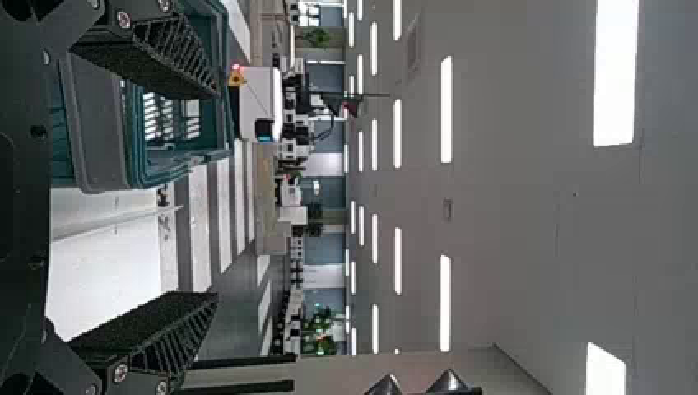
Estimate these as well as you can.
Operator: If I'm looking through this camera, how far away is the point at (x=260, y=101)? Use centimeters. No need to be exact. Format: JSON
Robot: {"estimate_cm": 361}
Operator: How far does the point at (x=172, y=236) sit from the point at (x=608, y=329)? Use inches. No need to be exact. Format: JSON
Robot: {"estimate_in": 114}
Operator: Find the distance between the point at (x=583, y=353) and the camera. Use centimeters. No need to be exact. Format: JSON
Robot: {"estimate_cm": 220}
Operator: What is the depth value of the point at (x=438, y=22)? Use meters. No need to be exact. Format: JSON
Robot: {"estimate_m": 4.61}
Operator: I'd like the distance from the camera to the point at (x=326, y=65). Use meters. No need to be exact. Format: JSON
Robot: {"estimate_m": 10.90}
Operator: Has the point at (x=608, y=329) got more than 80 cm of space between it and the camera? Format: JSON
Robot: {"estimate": true}
